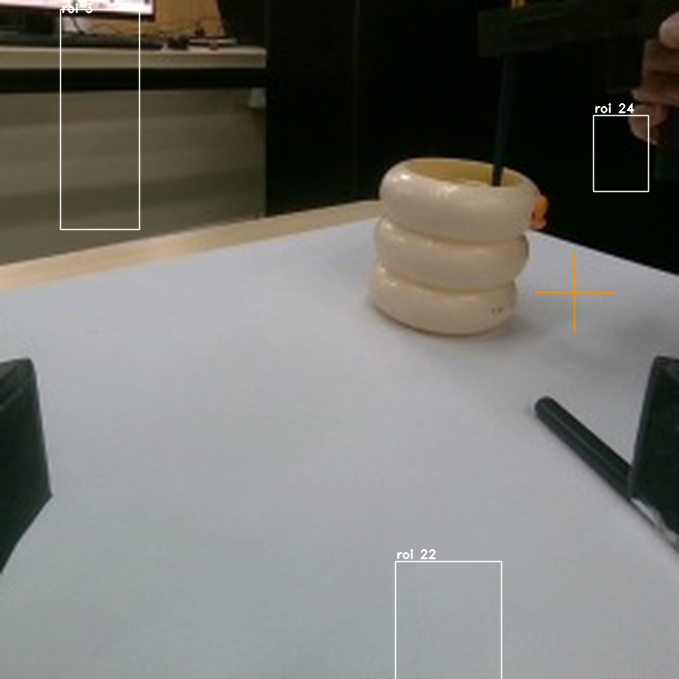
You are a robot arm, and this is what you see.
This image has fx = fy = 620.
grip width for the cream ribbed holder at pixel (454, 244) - 9.7 cm
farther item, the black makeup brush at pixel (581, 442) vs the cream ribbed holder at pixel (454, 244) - the cream ribbed holder
